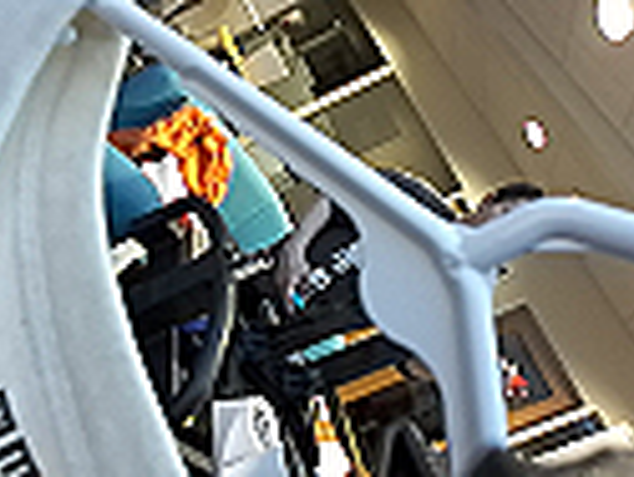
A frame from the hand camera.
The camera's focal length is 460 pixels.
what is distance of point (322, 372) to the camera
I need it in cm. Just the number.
129.1
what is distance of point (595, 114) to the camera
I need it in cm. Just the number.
282.3
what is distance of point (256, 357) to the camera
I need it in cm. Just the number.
112.8
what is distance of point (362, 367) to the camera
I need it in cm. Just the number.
124.5
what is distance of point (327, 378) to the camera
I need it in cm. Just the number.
127.7
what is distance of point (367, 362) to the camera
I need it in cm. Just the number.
125.0
